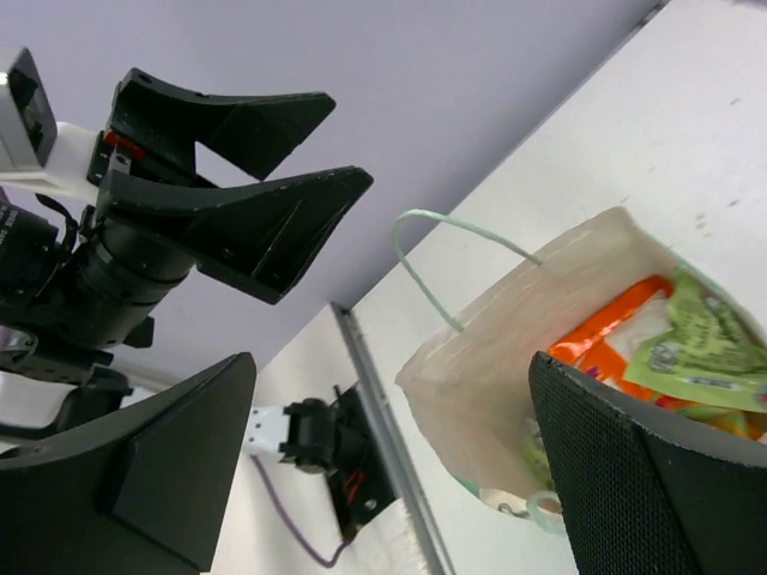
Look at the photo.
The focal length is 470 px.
Would lining up on the bag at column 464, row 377 mean heading right? Return a boolean.
Answer:
True
After going 9 centimetres forward, am I still short of the bag? Return a boolean.
Answer:
True
